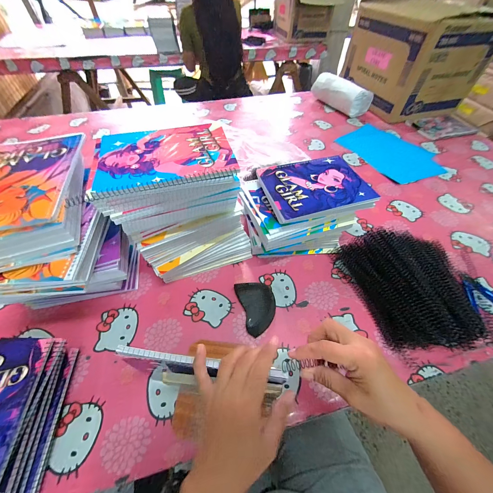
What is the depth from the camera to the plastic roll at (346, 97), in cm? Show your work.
Opposite edges: (315, 80), (368, 108)
Actual span across the line of sight ≈ 26.5 cm
Span in the image = sqrt((368 - 315)^2 + (108 - 80)^2) = 60 px
Focal length ≈ 220 px
Distance from the camera = focal length * actual span / span in the image = 220 * 26.5 / 60 = 97.2 cm
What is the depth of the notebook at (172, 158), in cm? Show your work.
Opposite edges: (88, 190), (239, 166)
Actual span across the line of sight ≈ 23.4 cm
Span in the image = sqrt((239 - 88)^2 + (190 - 166)^2) = 153 px
Distance from the camera = focal length * actual span / span in the image = 220 * 23.4 / 153 = 33.6 cm
